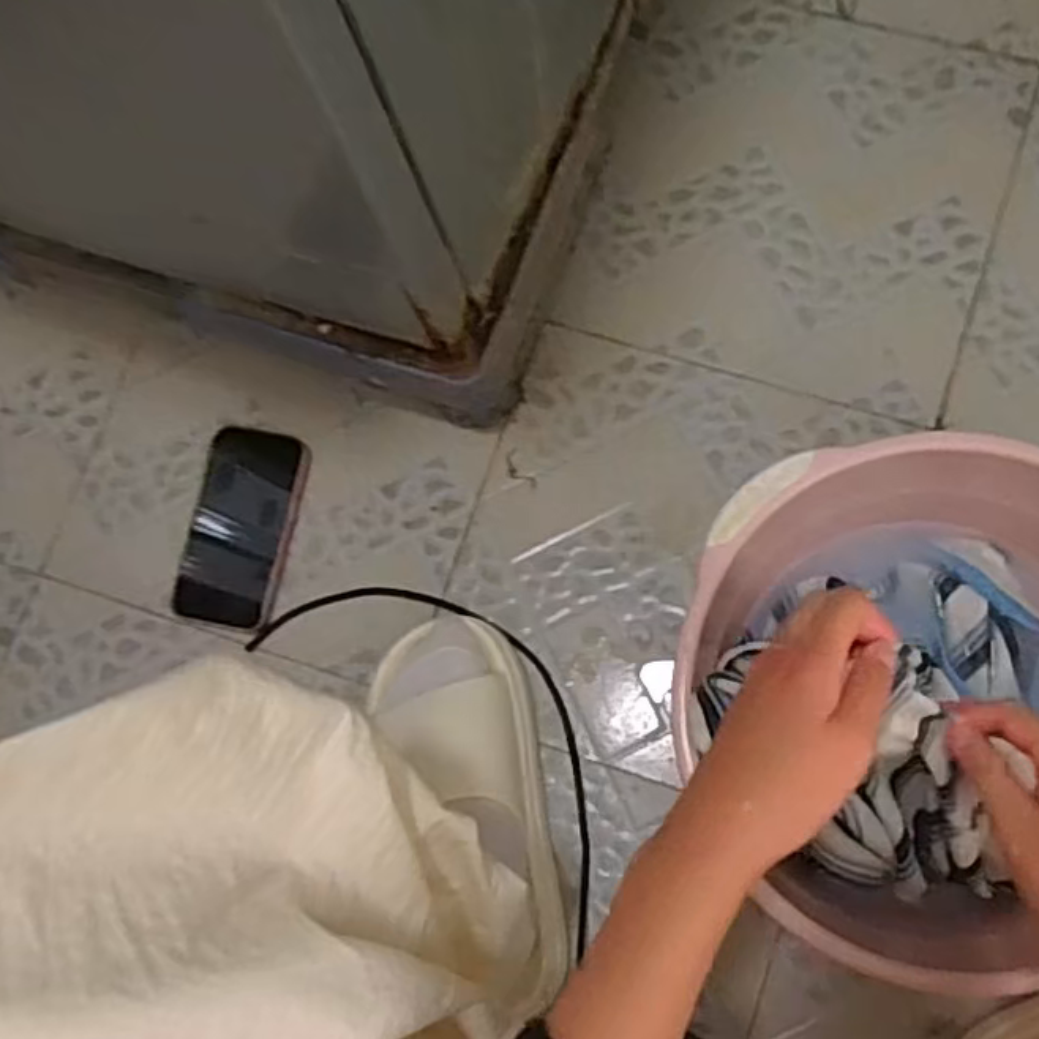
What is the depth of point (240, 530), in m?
0.683
